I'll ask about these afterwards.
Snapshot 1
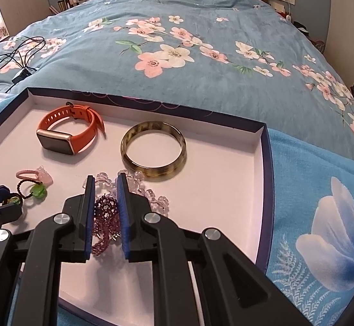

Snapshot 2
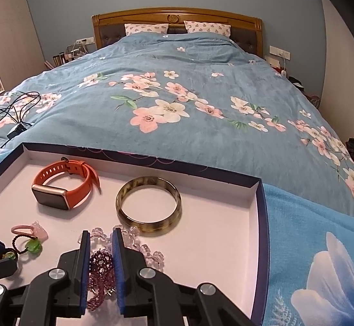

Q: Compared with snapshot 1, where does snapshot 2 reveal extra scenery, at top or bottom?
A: top
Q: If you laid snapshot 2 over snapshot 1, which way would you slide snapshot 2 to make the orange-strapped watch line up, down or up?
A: up
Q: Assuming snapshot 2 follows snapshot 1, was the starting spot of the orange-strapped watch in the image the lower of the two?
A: no
